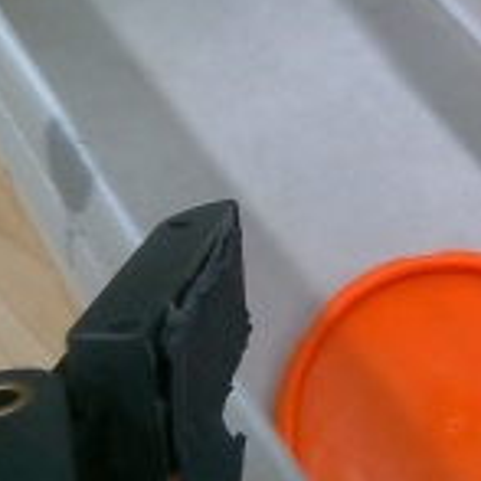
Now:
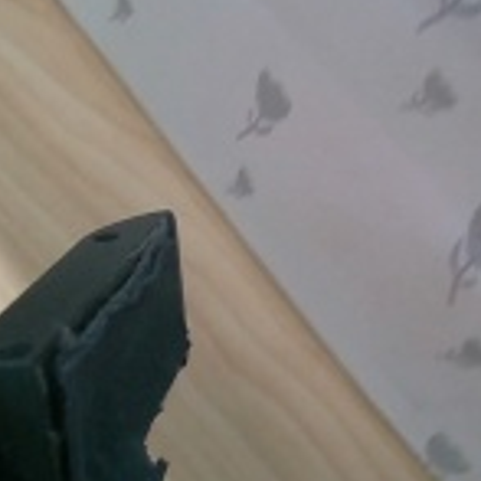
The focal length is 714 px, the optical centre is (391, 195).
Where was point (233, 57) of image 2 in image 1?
hidden
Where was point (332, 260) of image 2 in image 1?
out of view
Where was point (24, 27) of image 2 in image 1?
[9, 271]
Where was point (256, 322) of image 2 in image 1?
out of view
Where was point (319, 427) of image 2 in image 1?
out of view
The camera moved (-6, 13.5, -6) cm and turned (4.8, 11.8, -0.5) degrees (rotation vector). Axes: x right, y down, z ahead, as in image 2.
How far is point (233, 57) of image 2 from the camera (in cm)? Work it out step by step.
Same point in image 1: hidden, so can't triangulate
Depth by eye: about 25.5 cm
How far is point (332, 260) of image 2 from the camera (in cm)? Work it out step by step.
Same point in image 1: out of view, so can't triangulate
Depth by eye: about 26.0 cm
